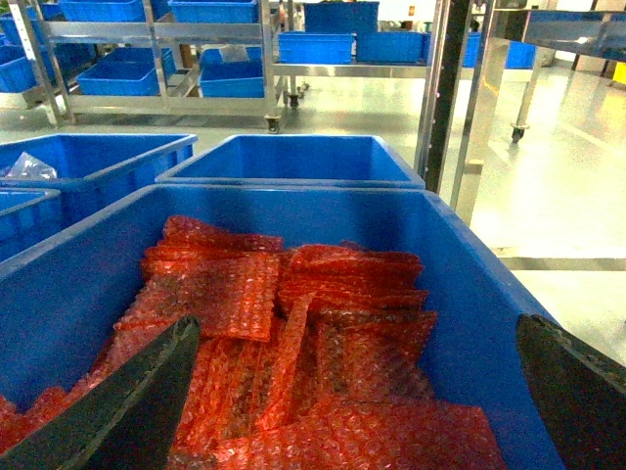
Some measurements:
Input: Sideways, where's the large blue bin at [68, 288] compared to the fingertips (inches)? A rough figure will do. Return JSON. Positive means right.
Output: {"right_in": -8}
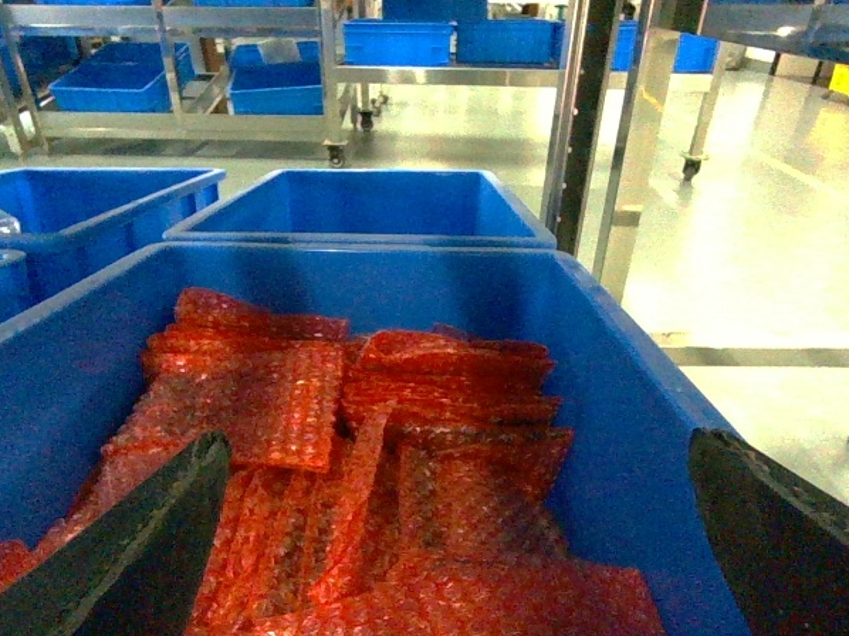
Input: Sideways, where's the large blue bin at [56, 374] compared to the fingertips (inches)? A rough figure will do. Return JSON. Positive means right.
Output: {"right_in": -8}
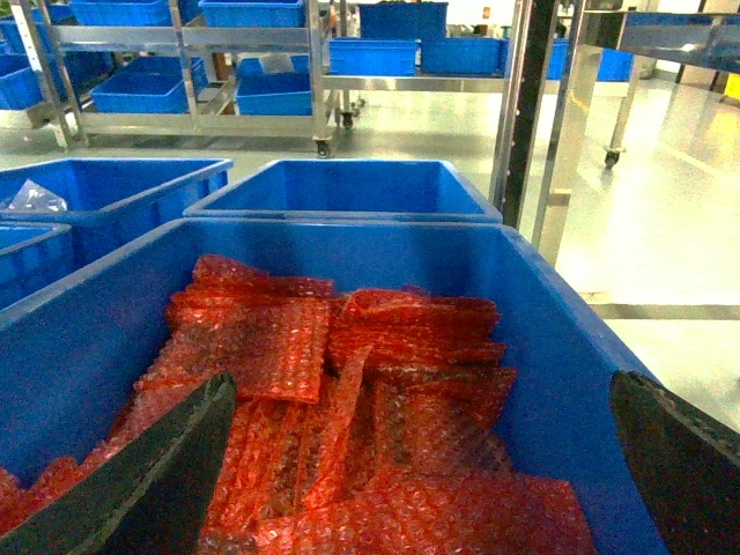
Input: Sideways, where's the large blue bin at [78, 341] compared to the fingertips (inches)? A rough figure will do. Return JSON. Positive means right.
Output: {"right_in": -8}
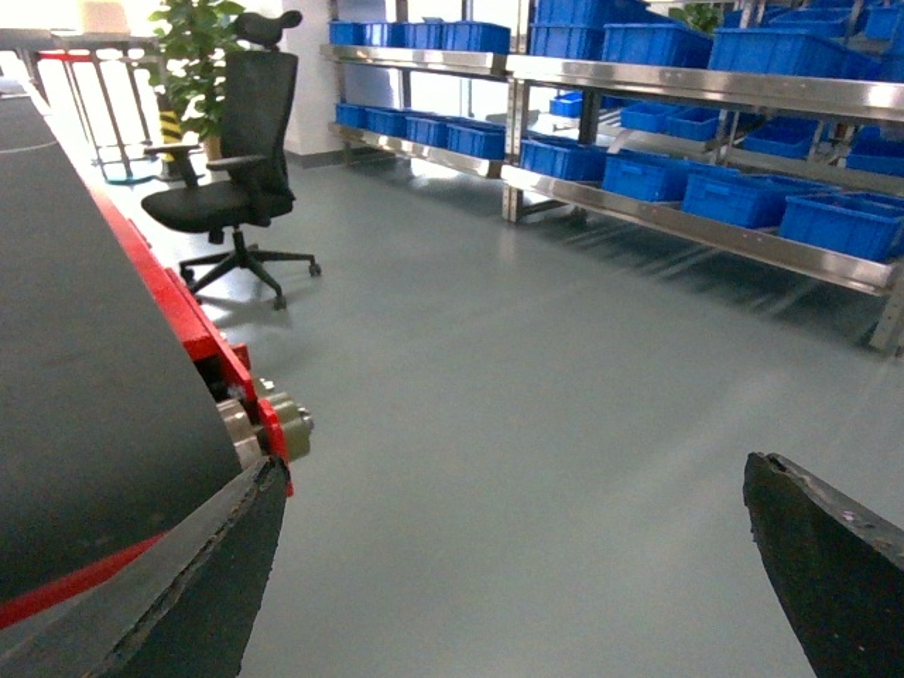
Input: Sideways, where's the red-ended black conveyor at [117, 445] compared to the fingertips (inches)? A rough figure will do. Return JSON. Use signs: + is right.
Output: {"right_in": -11}
